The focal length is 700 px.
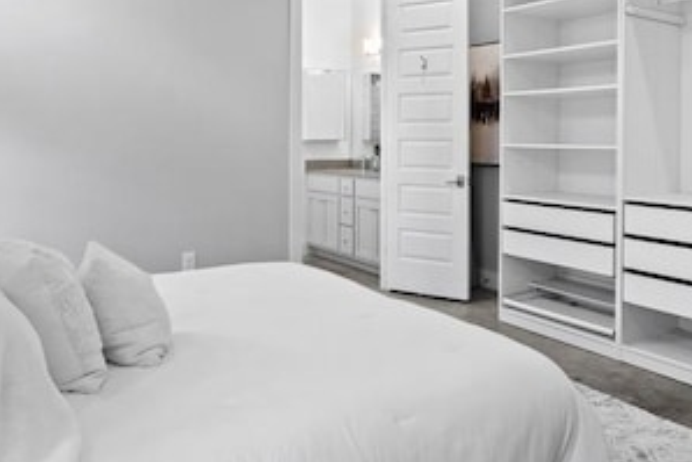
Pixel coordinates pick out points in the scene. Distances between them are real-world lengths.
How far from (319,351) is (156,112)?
9.10 ft

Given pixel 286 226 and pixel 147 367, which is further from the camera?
pixel 286 226

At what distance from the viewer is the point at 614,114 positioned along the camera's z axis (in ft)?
13.6

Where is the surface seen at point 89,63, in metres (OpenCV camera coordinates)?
(-1.42, -0.96, 4.16)

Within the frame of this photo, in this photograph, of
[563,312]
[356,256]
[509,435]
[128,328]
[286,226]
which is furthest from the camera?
[356,256]

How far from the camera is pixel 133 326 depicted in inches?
80.5

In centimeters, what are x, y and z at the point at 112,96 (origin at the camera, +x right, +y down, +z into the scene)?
(-132, -79, 424)

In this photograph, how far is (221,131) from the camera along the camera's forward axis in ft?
15.0

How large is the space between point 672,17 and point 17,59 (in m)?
3.58

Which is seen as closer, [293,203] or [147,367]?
[147,367]

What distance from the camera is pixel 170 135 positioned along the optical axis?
4.41 metres

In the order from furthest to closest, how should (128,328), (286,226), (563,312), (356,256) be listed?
(356,256) → (286,226) → (563,312) → (128,328)

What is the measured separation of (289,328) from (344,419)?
696 mm

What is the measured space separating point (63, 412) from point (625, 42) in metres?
3.14

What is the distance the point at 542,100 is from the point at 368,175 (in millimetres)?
2137

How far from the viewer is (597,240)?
12.2 feet

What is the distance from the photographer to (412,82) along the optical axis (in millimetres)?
5072

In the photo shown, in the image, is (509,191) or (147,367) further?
(509,191)

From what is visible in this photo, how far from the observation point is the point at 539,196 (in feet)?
14.3

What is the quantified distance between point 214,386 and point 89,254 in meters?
0.67

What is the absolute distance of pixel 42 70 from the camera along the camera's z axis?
4061 millimetres

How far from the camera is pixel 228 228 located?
15.3ft

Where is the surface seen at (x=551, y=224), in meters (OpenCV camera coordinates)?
(1.24, -0.04, 4.04)
